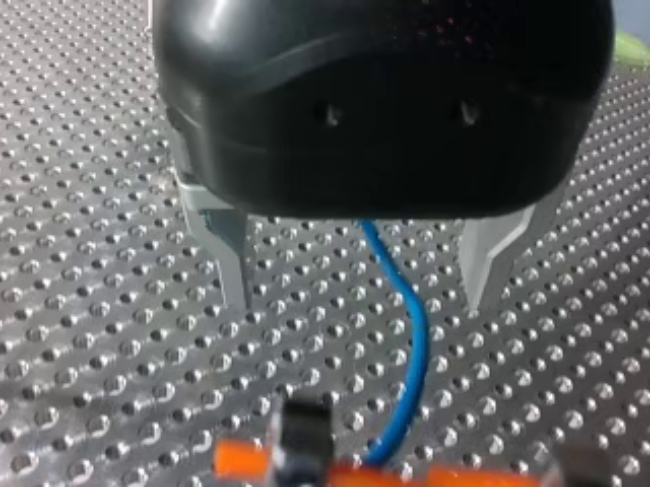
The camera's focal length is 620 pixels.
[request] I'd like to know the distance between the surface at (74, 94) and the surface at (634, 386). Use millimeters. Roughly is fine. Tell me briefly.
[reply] Close to 387 mm.
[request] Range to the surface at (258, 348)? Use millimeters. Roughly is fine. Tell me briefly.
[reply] Maybe 282 mm.
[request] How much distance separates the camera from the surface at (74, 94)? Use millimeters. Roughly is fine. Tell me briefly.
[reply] 427 mm.
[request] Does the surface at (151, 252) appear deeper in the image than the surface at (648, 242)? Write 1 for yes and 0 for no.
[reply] 0
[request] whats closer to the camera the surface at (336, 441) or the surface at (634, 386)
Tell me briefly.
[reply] Looks like the surface at (336, 441).
